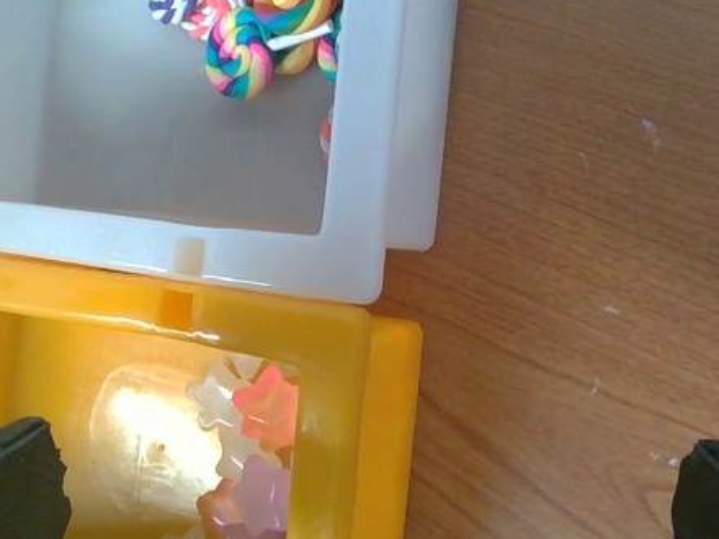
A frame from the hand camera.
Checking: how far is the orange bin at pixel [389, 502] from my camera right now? 16.4 cm.
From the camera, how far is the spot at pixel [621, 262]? 16.2 cm.
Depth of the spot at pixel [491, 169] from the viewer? 17.4 cm.
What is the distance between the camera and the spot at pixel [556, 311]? 16.8 cm.
